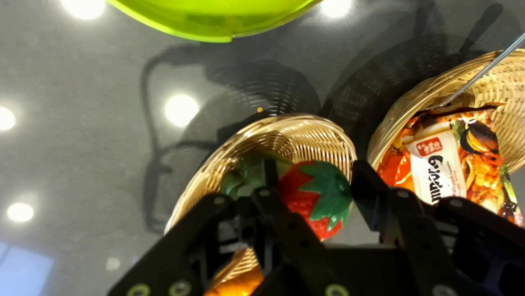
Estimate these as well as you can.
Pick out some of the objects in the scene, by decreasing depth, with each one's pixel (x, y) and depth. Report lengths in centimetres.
wicker basket: [505, 83]; 32.5 cm
wicker basket: [297, 138]; 30.6 cm
snack food packet: [437, 155]; 29.8 cm

